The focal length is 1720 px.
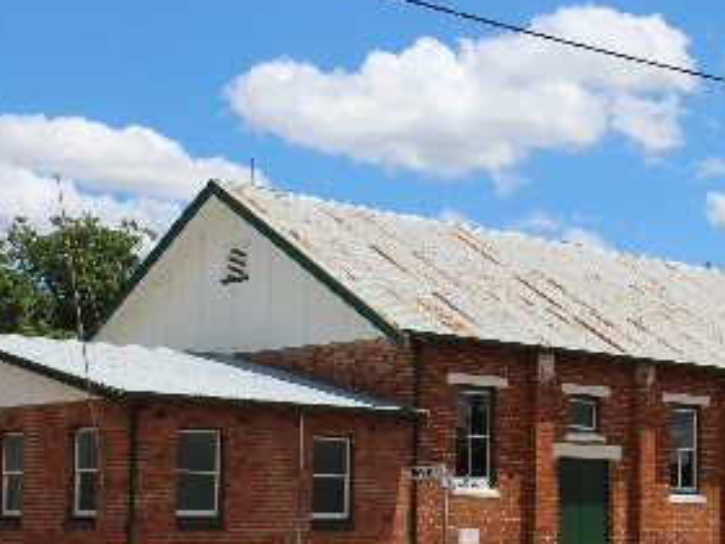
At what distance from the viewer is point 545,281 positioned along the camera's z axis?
36.6 metres

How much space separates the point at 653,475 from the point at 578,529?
214 centimetres

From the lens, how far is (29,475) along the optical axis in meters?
28.1

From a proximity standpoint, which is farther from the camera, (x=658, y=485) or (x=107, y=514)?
(x=658, y=485)

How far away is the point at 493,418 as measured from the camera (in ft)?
103

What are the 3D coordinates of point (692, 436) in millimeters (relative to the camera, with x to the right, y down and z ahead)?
(6753, 3369, 34733)

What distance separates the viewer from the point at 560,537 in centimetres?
3198

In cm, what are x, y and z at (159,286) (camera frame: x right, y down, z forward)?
(-421, 31, 3649)

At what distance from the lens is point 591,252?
40.7 m

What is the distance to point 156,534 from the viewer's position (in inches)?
1037

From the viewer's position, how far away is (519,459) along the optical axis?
31.3 meters

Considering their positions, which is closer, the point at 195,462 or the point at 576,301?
the point at 195,462

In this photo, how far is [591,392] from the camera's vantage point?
32816 mm

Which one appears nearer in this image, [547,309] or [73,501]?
[73,501]

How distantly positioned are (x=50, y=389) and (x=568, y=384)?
9903 millimetres

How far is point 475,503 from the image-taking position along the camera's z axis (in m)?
30.6

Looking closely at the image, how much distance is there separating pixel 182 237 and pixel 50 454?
897 cm

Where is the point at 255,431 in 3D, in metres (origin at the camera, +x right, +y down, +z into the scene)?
(-1.70, 2.54, 27.68)

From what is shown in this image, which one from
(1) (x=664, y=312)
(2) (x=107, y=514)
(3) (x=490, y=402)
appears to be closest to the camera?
(2) (x=107, y=514)

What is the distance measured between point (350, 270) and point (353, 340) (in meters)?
1.71

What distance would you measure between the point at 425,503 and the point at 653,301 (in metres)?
10.3

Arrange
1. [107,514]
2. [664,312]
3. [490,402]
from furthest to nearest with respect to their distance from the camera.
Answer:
[664,312] > [490,402] > [107,514]

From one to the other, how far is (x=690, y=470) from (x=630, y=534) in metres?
2.37
